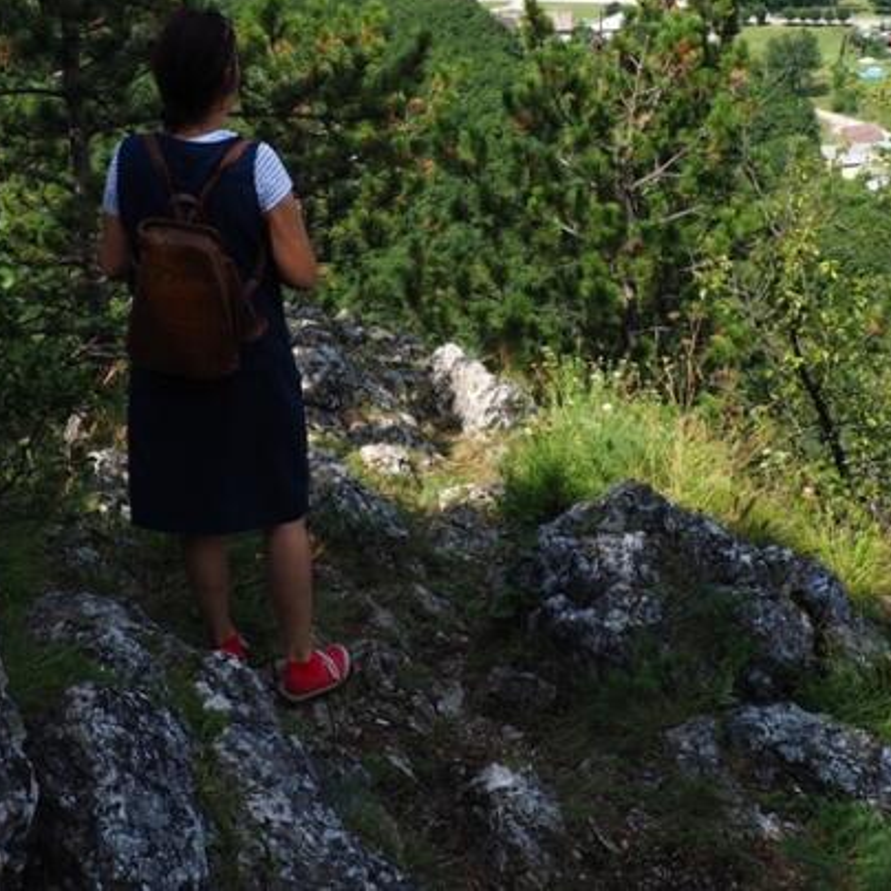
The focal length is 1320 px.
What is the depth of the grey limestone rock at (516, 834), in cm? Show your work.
Edges: (491, 762), (546, 890)
Physical size ≈ 35.0 cm
Size in the image = sqrt((546 - 491)^2 + (890 - 762)^2) = 139 px
Depth = focal length * physical size / size in the image = 1320 * 35.0 / 139 = 332.4 cm
